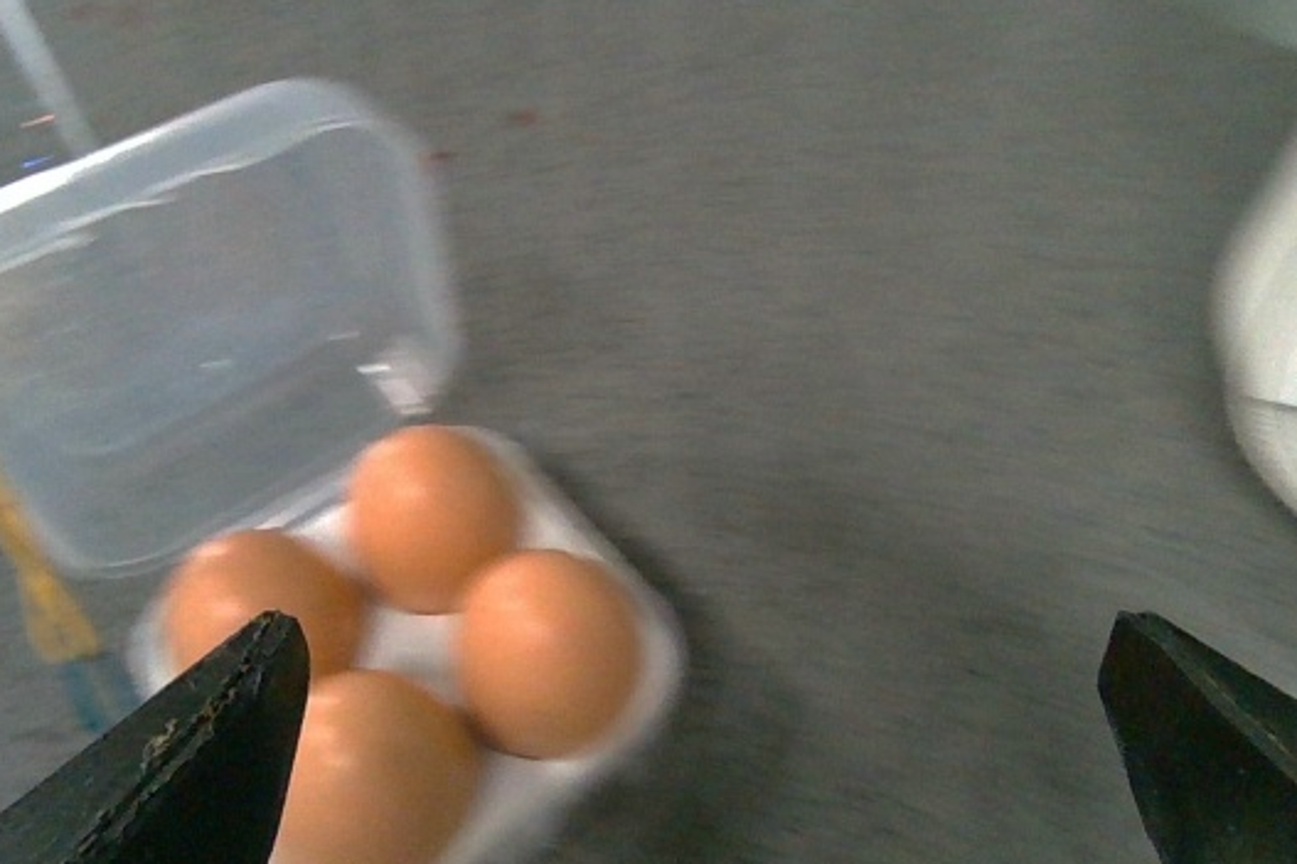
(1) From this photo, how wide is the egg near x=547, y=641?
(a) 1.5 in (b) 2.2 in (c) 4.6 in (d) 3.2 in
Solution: (a) 1.5 in
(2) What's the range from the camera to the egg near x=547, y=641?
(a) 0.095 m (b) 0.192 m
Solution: (b) 0.192 m
